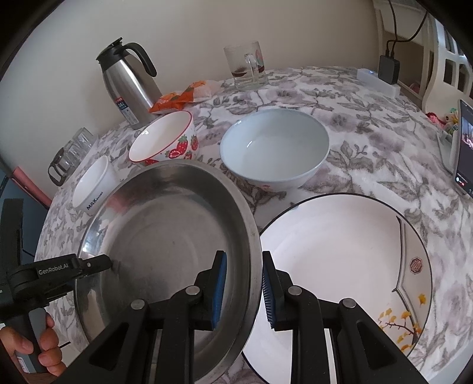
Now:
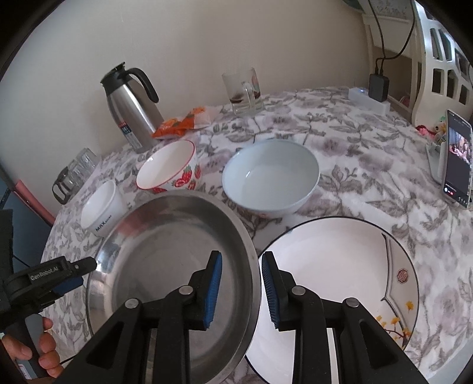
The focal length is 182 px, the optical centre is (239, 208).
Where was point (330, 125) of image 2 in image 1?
[338, 101]
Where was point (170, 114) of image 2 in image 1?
[169, 90]
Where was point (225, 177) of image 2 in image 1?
[224, 147]
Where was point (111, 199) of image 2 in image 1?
[103, 175]
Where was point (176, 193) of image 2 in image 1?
[169, 163]
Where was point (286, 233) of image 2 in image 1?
[290, 209]
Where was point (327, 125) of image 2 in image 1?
[335, 101]
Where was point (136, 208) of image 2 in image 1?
[126, 182]
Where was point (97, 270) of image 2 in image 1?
[85, 251]
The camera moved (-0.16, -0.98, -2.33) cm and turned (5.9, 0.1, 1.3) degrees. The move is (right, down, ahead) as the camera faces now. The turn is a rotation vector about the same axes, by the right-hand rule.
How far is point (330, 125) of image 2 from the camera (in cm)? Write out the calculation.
Same point in image 1: (338, 101)
Lens distortion: too large to triangulate
Estimated depth ≈ 30.3 cm
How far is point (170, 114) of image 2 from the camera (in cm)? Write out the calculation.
Same point in image 1: (169, 90)
Lens distortion: too large to triangulate
Estimated depth ≈ 53.2 cm
